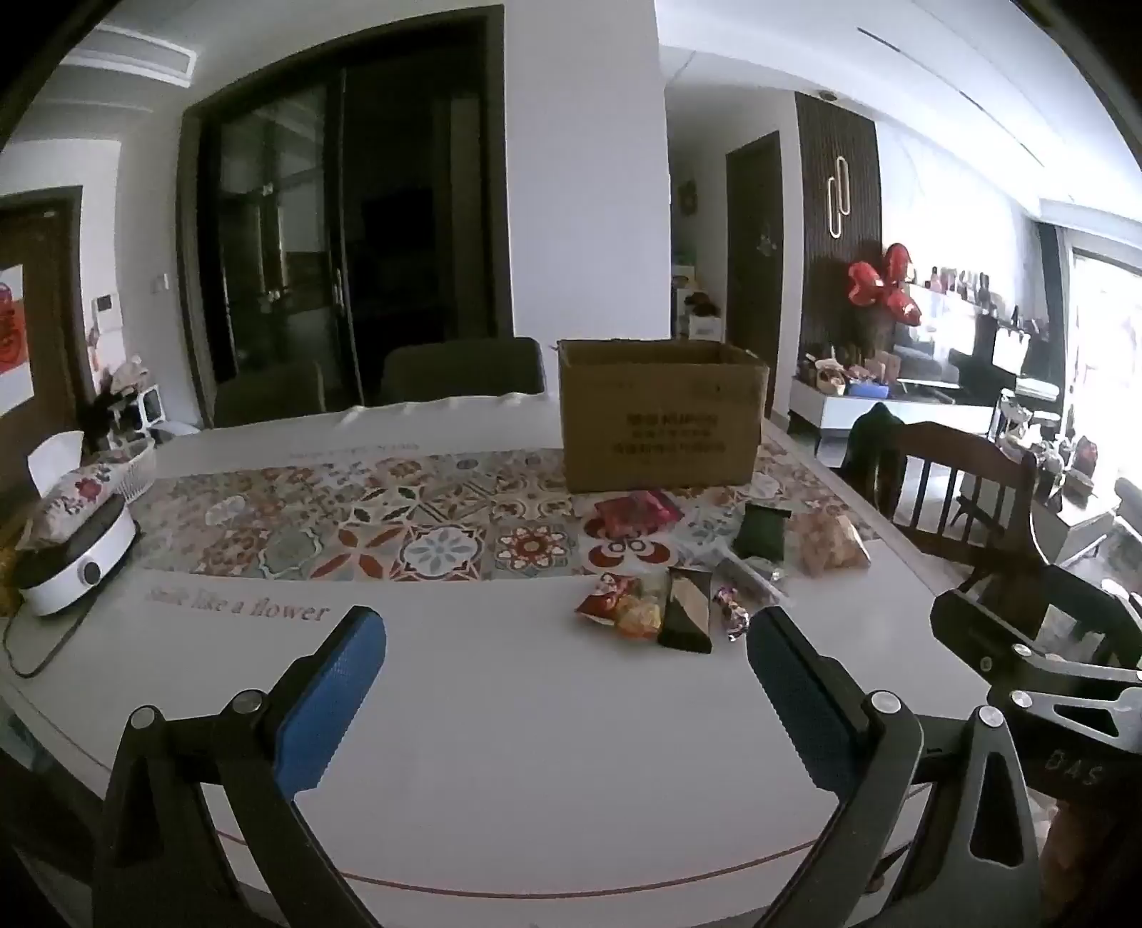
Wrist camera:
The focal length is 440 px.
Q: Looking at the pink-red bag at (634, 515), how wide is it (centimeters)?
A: 4.5 centimeters
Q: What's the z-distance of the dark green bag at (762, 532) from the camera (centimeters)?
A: 40.1 centimeters
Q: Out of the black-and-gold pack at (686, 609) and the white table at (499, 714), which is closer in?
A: the white table
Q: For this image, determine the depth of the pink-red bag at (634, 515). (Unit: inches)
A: 17.0 inches
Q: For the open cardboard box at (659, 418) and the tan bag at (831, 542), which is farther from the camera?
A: the open cardboard box
